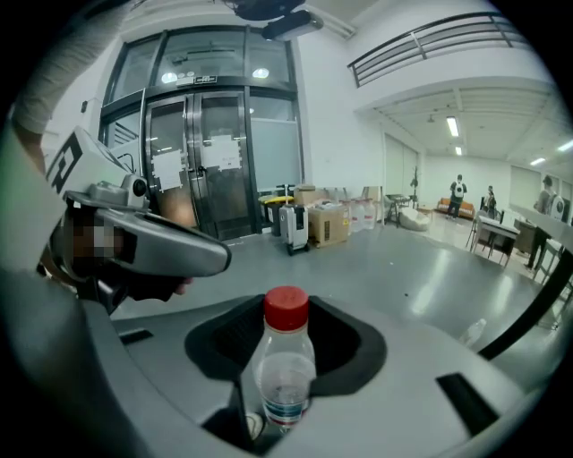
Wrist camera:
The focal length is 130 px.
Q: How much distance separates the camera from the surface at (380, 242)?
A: 1.67 m
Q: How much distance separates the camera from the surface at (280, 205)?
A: 2.01 m
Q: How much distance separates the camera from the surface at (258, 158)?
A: 2.06 m
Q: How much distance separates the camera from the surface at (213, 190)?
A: 1.88 m
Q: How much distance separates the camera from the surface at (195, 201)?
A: 1.80 m
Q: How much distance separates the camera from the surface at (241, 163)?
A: 1.94 m
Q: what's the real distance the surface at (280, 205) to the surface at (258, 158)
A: 0.90 m
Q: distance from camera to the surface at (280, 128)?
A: 2.05 m
